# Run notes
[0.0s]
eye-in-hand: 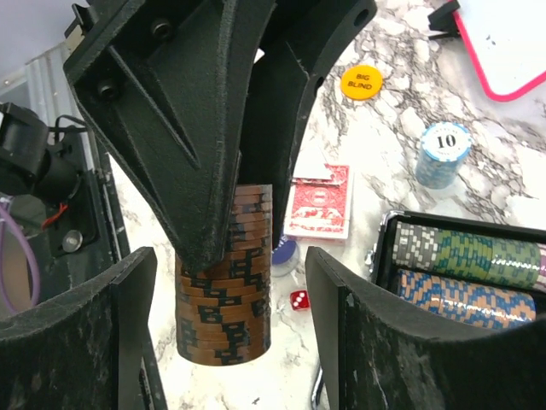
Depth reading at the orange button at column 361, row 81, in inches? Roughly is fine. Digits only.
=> 18
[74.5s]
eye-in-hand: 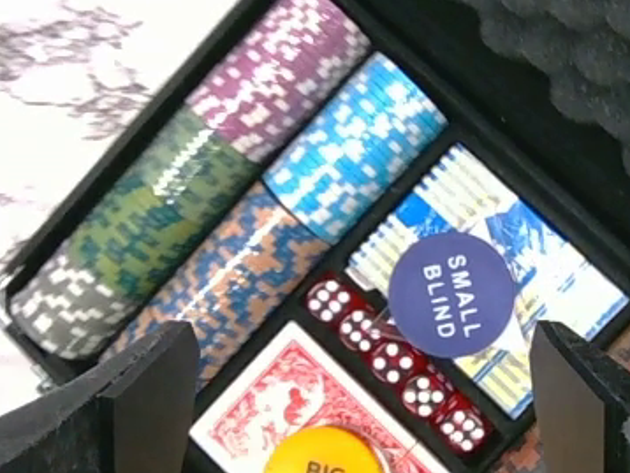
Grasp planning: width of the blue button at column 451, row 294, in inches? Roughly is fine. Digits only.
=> 2
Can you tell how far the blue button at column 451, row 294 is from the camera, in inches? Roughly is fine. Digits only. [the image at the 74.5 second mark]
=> 11
